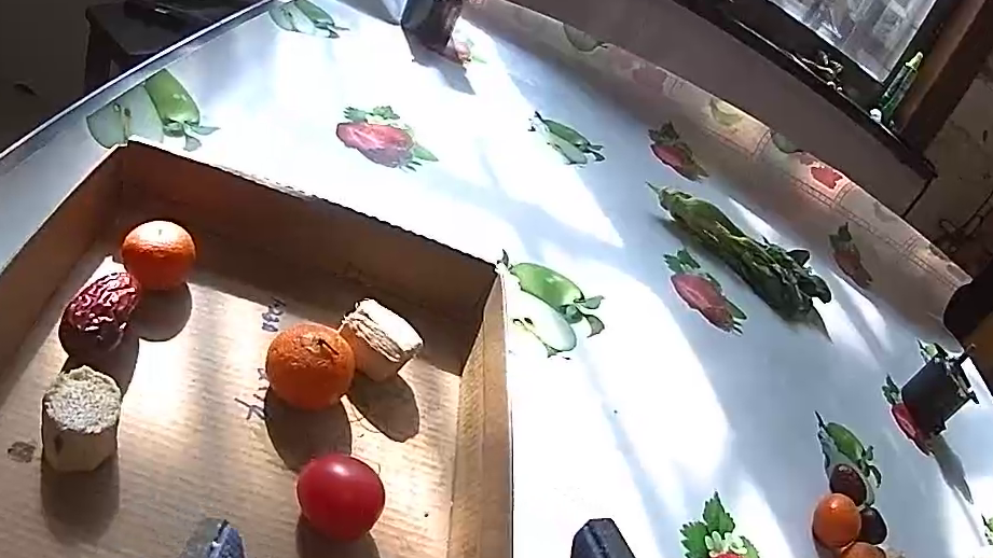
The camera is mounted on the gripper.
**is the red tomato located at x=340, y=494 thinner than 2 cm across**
no

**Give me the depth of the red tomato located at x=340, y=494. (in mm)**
Estimated at 224 mm.

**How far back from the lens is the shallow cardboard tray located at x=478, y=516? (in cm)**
The depth is 24.6 cm.

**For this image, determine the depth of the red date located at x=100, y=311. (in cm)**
It's about 23.6 cm away.

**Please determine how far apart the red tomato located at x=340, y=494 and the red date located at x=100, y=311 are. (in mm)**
That's roughly 116 mm.

